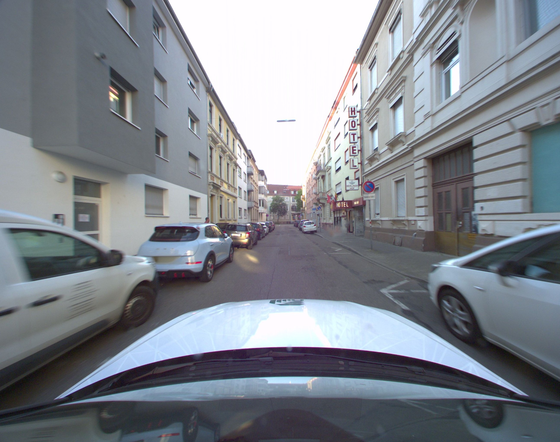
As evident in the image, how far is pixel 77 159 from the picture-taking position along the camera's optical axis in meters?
5.84

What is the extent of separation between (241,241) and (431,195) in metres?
9.29

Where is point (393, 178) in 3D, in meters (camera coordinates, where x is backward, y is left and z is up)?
(-11.65, -6.07, 2.25)

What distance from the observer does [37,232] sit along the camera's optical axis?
1924 millimetres

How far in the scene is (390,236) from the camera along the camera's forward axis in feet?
38.5

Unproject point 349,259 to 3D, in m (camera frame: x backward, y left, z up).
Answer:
(-8.29, -2.59, -1.56)

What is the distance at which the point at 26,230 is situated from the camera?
6.22ft

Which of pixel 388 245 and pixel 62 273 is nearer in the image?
pixel 62 273

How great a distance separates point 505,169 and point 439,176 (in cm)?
305

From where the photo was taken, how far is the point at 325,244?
44.9 ft

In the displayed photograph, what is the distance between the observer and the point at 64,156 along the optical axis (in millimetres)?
5517

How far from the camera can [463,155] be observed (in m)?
7.29

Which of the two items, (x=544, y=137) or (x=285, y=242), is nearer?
(x=544, y=137)

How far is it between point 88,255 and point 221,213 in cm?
1790

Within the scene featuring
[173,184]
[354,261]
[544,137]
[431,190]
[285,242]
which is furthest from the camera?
[285,242]

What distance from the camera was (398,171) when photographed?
11042mm

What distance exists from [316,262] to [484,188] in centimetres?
551

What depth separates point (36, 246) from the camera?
75.3 inches

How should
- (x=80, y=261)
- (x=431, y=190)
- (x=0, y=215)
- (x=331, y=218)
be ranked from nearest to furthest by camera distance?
(x=0, y=215) < (x=80, y=261) < (x=431, y=190) < (x=331, y=218)

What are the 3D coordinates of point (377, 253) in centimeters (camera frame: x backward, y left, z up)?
(-932, -415, -147)

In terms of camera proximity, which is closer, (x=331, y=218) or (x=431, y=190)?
(x=431, y=190)

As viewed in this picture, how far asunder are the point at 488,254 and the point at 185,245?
5.46m

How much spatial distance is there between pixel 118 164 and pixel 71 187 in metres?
1.34
